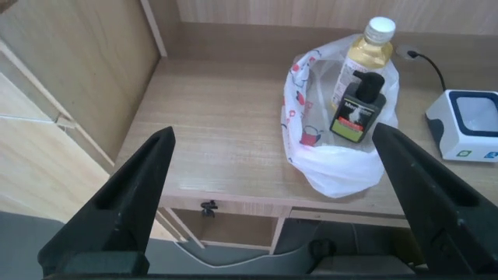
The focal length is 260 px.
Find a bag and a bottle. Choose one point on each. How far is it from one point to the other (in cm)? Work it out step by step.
Bag: pixel (339, 164), depth ≈ 35.9 cm
Bottle: pixel (362, 103), depth ≈ 39.7 cm
Difference across the image ≈ 10.3 cm
Depth difference = 39.7 − 35.9 = 3.8 cm
Distance = √(difference across the image² + depth difference²) = √(10.3² + 3.8²) = 11.0 cm
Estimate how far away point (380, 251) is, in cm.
102.8
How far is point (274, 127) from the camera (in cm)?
49.0
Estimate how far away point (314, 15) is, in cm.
63.6
